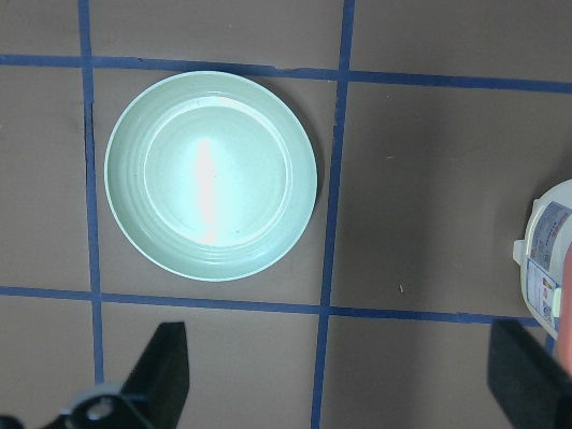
the spot at pixel column 471, row 28 distance to camera	18.0 inches.
real distance the spot at pixel column 138, row 168 to the spot at pixel column 471, row 28	13.5 inches.
the spot at pixel column 313, row 130 distance to camera	18.8 inches.
the spot at pixel column 162, row 25 distance to camera	18.4 inches.
less depth (the spot at pixel column 356, row 65 vs the spot at pixel column 562, row 347)	The spot at pixel column 562, row 347.
the spot at pixel column 460, row 194 range from camera	19.0 inches.
